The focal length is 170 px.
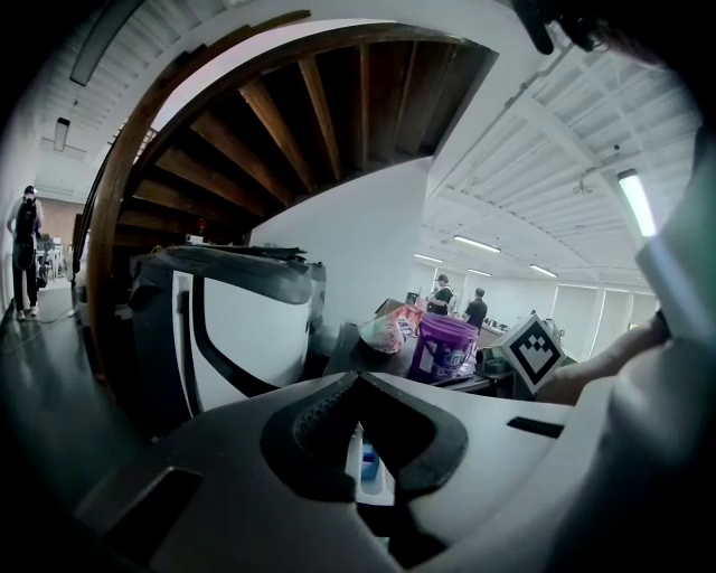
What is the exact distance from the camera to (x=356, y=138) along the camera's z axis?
40.43 inches

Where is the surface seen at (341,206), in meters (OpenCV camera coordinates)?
(-0.140, -0.814, 1.570)

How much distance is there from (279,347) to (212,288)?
248mm

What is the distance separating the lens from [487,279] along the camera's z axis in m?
4.316

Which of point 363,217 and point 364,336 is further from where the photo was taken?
point 363,217

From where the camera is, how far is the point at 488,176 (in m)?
1.515

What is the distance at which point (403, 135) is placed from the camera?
3.884ft

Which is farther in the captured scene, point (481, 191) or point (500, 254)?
point (500, 254)

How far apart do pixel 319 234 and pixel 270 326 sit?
134.9 cm

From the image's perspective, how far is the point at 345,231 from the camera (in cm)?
160.9

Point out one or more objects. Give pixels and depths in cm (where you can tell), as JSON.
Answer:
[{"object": "white wall", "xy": [358, 235], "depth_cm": 161.6}, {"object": "dark wooden staircase", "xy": [313, 124]}, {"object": "white beamed ceiling", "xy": [561, 144]}]

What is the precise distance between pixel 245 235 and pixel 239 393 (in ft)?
5.864

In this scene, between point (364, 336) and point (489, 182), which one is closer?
point (364, 336)

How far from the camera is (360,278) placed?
1.678m

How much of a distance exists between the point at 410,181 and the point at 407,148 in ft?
1.113

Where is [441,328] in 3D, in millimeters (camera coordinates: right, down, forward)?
(214, 99, 392)

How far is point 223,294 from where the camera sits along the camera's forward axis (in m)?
0.370

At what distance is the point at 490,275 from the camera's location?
4.260 meters
